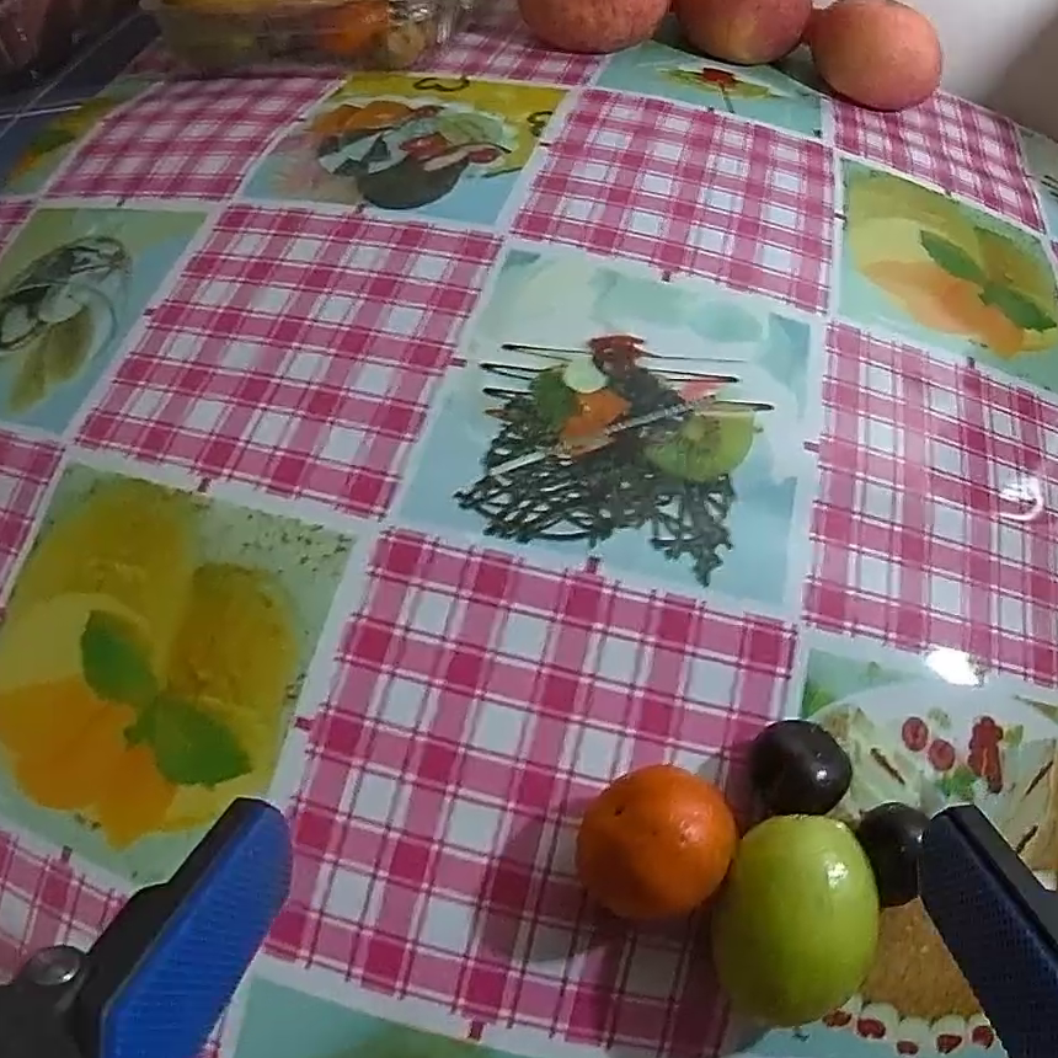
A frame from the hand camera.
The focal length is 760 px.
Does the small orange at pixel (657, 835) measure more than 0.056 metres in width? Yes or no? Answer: No
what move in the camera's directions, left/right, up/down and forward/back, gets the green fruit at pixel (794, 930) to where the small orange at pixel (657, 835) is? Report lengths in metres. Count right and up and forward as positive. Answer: -0.028, 0.020, 0.009
